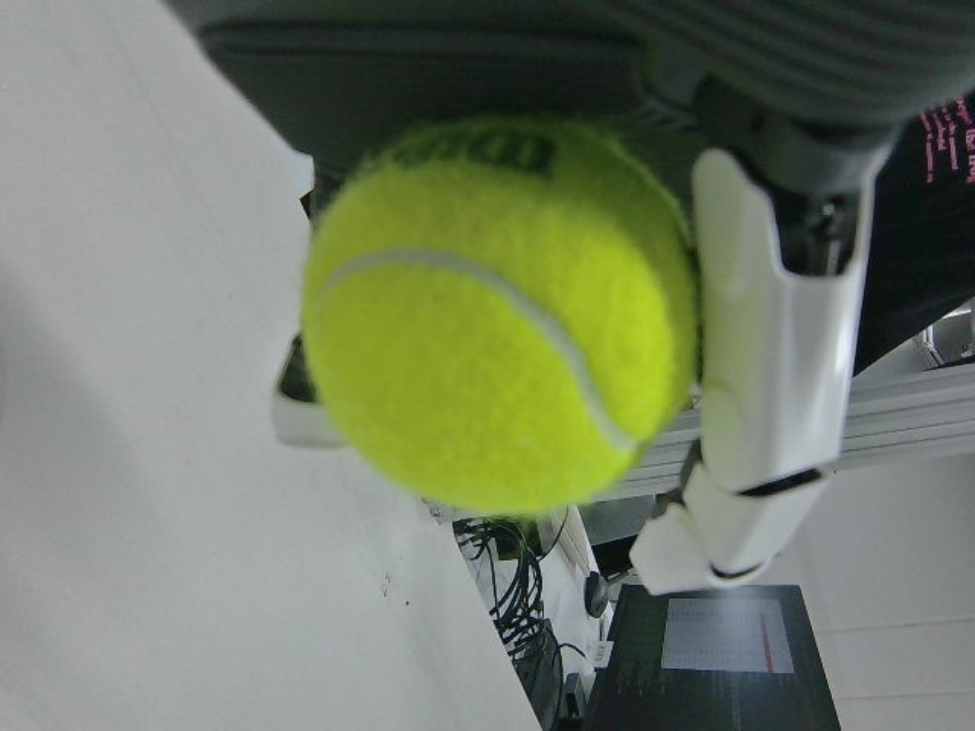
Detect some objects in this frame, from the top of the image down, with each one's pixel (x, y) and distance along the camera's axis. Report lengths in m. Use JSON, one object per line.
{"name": "black cable bundle", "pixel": [517, 616], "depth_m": 0.898}
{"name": "black computer monitor", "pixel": [747, 658], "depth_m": 1.011}

